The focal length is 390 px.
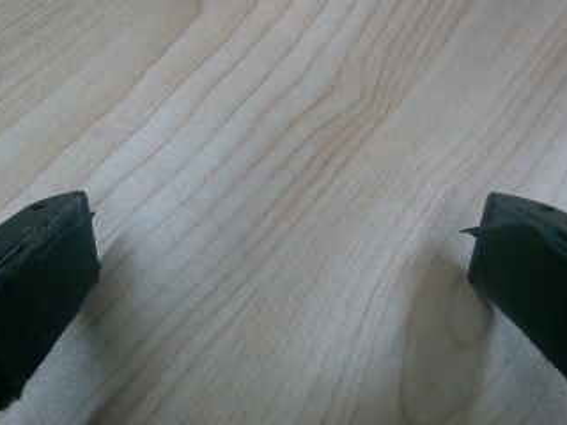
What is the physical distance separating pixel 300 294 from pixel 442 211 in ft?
0.147

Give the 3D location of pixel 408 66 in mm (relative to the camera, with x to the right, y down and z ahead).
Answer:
(39, -46, 125)

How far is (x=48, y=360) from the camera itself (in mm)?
84

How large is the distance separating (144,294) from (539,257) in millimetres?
83

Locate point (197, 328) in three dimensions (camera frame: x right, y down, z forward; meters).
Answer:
(-0.020, 0.027, 0.090)

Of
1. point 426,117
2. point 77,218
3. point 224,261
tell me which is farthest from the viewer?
point 426,117

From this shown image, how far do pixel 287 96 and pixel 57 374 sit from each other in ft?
0.313

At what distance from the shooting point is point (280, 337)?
9.0cm

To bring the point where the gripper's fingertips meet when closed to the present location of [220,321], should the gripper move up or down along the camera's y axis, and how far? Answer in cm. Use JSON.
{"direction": "down", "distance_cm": 2.4}

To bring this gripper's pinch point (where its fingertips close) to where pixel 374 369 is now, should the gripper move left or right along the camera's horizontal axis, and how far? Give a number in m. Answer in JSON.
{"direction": "right", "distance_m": 0.020}

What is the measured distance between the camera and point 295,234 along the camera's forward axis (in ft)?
0.329

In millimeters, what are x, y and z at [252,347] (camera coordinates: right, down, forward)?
(-7, 31, 89)

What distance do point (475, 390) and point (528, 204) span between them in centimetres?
4.3

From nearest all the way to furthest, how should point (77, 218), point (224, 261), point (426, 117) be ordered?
point (77, 218), point (224, 261), point (426, 117)

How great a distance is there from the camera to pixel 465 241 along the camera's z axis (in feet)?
0.340

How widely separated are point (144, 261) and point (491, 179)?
97 mm

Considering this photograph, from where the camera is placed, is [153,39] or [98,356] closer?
[98,356]

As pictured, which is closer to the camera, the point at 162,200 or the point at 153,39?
the point at 162,200

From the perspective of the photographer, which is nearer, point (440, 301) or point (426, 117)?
point (440, 301)

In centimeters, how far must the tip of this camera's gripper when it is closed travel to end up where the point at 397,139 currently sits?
3.9

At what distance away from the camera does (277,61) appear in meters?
0.122

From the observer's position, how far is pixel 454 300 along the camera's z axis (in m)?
0.097

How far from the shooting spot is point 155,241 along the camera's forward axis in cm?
9.7

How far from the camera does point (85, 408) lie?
81mm

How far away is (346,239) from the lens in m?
0.101

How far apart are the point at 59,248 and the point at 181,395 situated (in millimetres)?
42

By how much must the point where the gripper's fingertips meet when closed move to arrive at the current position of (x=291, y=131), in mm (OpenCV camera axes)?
(1, -25, 0)
